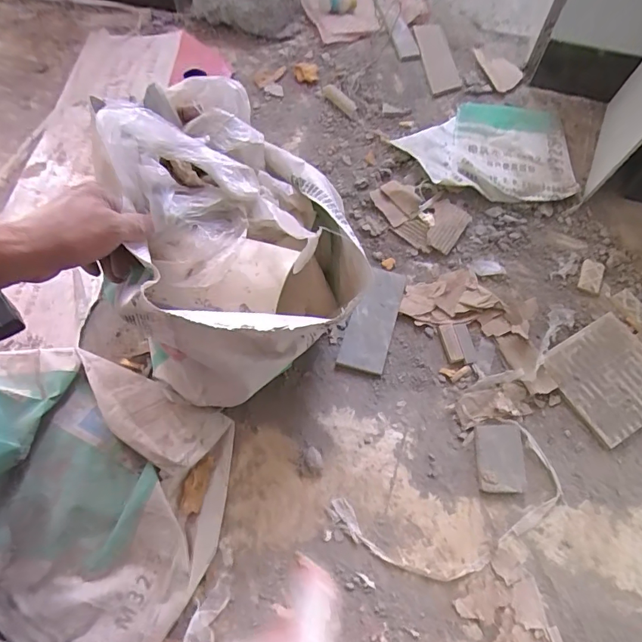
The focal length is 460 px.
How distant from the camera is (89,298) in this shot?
0.669 m

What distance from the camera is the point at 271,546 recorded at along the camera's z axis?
1.802 ft

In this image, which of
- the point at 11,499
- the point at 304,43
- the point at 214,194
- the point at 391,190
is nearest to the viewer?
the point at 214,194

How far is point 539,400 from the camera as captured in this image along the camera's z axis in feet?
1.969

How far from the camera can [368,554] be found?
541mm

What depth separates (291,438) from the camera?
0.604 meters

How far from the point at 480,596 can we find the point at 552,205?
1.834ft

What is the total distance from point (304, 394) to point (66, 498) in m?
0.313

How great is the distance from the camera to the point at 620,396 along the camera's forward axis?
59.5 cm

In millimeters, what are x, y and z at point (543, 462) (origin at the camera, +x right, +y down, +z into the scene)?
(275, 175, 573)

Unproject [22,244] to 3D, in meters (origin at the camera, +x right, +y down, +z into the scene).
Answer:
(-0.233, -0.060, 0.356)

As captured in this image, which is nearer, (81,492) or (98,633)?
(98,633)

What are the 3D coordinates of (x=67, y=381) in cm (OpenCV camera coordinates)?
(-33.0, 7.9, 59.7)

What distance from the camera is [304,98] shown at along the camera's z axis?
823 millimetres

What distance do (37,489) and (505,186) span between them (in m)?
0.775

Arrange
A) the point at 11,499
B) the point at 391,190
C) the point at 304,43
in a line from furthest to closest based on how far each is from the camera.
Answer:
the point at 304,43 > the point at 391,190 > the point at 11,499

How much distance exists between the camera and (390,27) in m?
0.858

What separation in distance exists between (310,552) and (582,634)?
305 mm

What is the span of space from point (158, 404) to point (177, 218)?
26.0cm

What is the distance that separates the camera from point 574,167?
0.754 metres

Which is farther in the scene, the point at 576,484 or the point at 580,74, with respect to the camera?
the point at 580,74

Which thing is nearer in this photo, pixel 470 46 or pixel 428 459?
pixel 428 459

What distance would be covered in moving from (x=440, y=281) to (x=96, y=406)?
505 millimetres
